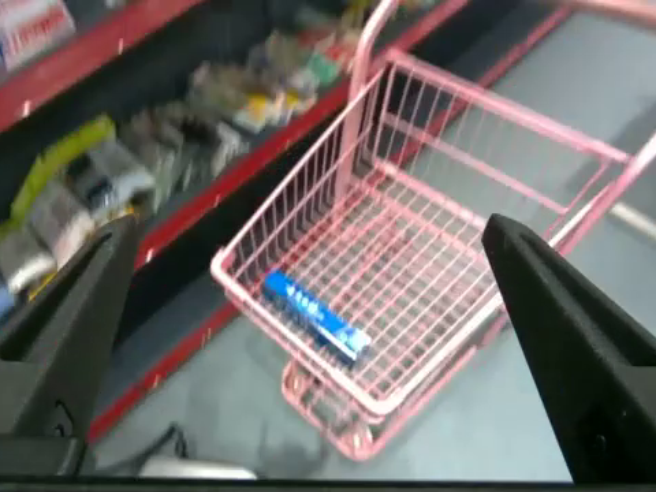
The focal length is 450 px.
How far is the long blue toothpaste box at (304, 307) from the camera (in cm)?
73.6
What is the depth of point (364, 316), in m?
1.312
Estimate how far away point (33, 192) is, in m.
0.982
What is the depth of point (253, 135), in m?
1.041
